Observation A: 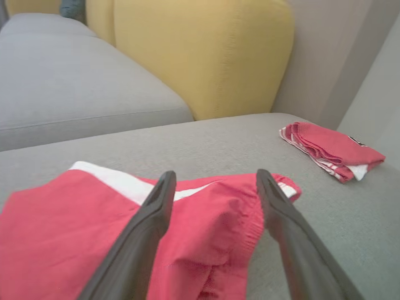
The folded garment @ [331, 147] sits 397 mm from the camera.
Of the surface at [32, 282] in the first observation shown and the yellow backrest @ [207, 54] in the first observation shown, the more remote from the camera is the yellow backrest @ [207, 54] in the first observation shown.
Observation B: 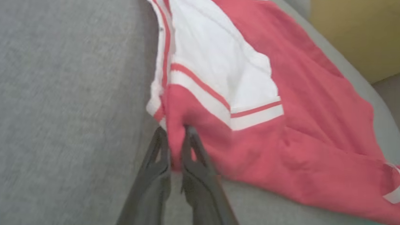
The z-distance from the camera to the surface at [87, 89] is 137 mm.
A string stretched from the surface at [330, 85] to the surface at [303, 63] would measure 64 mm.
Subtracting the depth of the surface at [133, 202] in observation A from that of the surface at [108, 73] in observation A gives 472 mm.
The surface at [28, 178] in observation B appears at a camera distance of 109 mm.
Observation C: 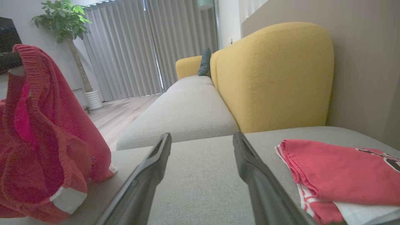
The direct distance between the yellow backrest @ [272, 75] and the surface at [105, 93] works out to 4267 mm.
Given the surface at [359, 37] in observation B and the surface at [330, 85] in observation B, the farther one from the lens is the surface at [359, 37] in observation B.
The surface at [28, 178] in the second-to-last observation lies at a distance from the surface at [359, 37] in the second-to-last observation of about 803 mm.
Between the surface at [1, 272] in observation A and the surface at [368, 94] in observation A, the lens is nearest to the surface at [1, 272] in observation A.
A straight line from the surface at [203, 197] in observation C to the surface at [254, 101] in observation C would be 406 mm long.
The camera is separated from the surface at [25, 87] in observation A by 533 mm.
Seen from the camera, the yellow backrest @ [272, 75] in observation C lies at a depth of 506 mm.
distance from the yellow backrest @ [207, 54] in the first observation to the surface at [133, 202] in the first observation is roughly 533 mm
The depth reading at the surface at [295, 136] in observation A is 417 mm.
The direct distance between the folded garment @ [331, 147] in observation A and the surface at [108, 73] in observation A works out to 690 mm.
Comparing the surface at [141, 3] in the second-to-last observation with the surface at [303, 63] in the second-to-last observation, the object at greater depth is the surface at [303, 63] in the second-to-last observation.
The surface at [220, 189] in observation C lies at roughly 271 mm from the camera.
